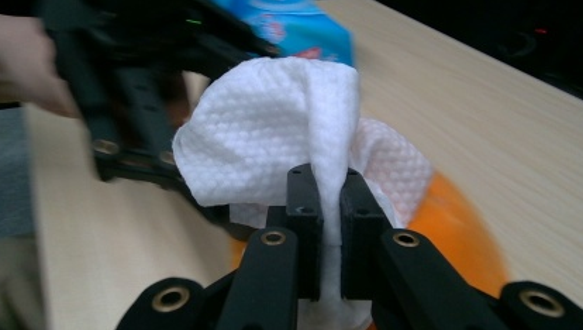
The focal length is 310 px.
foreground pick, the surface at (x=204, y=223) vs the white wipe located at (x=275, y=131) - the white wipe located at (x=275, y=131)
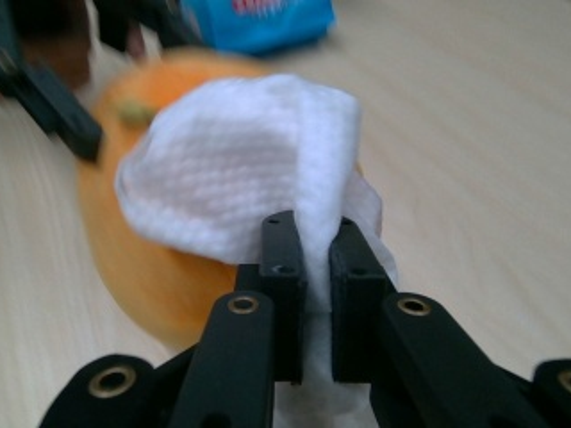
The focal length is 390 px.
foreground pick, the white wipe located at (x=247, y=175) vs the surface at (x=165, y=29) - the white wipe located at (x=247, y=175)
